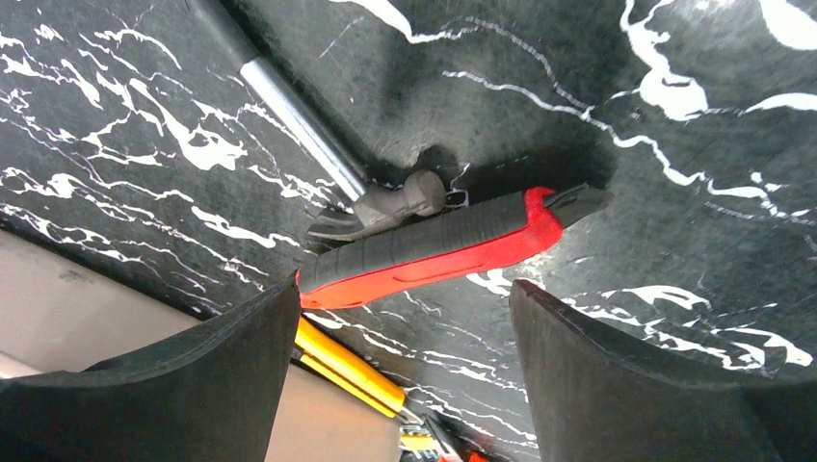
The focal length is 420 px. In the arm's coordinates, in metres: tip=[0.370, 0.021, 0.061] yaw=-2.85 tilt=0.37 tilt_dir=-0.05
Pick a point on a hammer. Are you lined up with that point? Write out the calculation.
Hammer: pixel (385, 206)
Spot straight below the gripper: (411, 237)
Offset right in the picture ≈ -0.014 m
Offset up in the picture ≈ 0.007 m
Picture right, in the arm's axes = (cos(yaw), sin(yaw)) = (cos(-2.85), sin(-2.85)) = (-0.958, -0.287)
Picture up, in the arm's axes = (-sin(yaw), cos(yaw)) = (0.287, -0.958)
Move = offset right × picture right + offset up × picture up = -0.014 × (-0.958, -0.287) + 0.007 × (0.287, -0.958) = (0.015, -0.003) m
Goal = tip + move = (0.370, 0.021) + (0.015, -0.003) = (0.385, 0.018) m
Distance to move = √(0.015² + (-0.003)²) = 0.015 m
Lined up (within 0.02 m)? 0.015 < 0.02, so yes
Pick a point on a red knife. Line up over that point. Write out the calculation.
Red knife: pixel (434, 250)
Spot straight below the gripper: (411, 237)
Offset right in the picture ≈ 0.010 m
Offset up in the picture ≈ 0.000 m
Picture right, in the arm's axes = (cos(yaw), sin(yaw)) = (cos(-2.85), sin(-2.85)) = (-0.958, -0.287)
Picture up, in the arm's axes = (-sin(yaw), cos(yaw)) = (0.287, -0.958)
Move = offset right × picture right + offset up × picture up = 0.010 × (-0.958, -0.287) + 0.000 × (0.287, -0.958) = (-0.010, -0.003) m
Goal = tip + move = (0.370, 0.021) + (-0.010, -0.003) = (0.360, 0.018) m
Distance to move = √((-0.010)² + (-0.003)²) = 0.010 m
Lined up before the move (within 0.02 m)? 0.010 < 0.02, so yes
